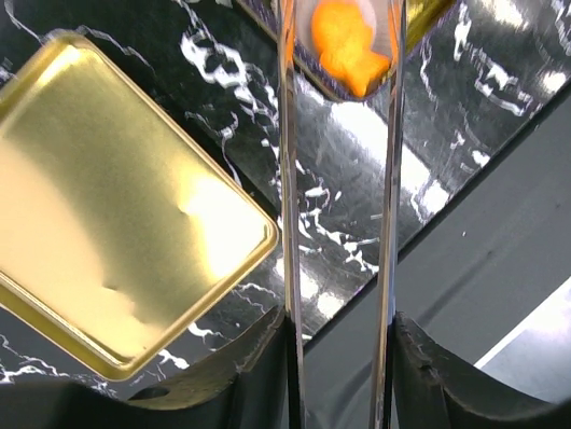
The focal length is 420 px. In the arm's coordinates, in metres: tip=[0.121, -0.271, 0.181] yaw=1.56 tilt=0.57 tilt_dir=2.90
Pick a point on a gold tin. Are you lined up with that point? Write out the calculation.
Gold tin: at (127, 232)
Going straight down, the gripper lands at: (310, 218)
Error right in the picture ≈ -0.127 m
Error up in the picture ≈ -0.007 m
Picture right, in the arm's axes = (cos(yaw), sin(yaw)) = (cos(1.56), sin(1.56)) = (0.011, 1.000)
Picture up, in the arm's axes = (-sin(yaw), cos(yaw)) = (-1.000, 0.011)
Move = error right × picture right + error up × picture up = -0.127 × (0.011, 1.000) + (-0.007) × (-1.000, 0.011) = (0.006, -0.127) m
Target = tip + move = (0.121, -0.271) + (0.006, -0.127) = (0.127, -0.398) m
Distance to move = √(0.006² + (-0.127)²) = 0.127 m
Lined up (within 0.02 m)? 0.127 ≥ 0.02, so no
